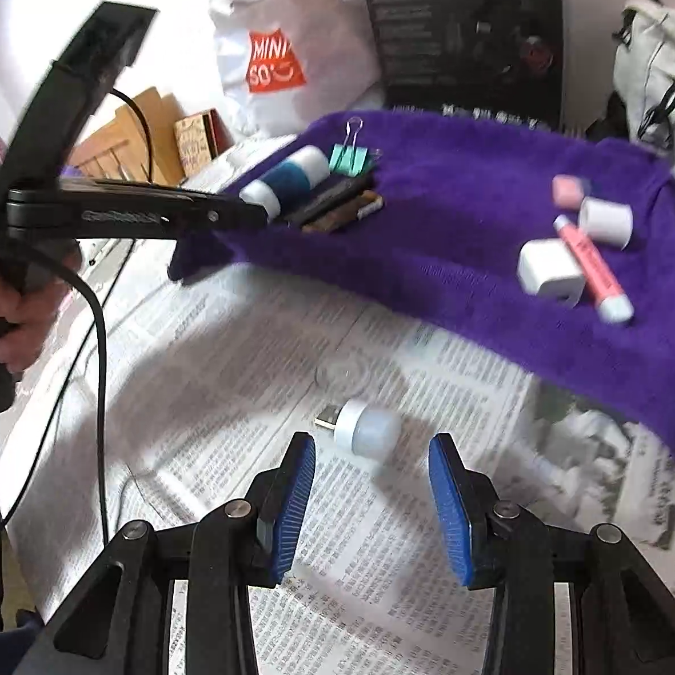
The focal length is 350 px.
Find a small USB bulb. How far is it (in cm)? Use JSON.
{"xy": [365, 426], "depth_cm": 13.5}
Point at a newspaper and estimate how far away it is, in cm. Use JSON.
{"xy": [228, 399], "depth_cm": 17.8}
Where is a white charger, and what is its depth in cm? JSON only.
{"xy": [551, 270], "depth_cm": 15.2}
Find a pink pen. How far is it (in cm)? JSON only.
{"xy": [594, 264], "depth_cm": 16.6}
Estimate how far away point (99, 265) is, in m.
0.32
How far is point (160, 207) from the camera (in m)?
0.11
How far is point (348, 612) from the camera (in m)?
0.11
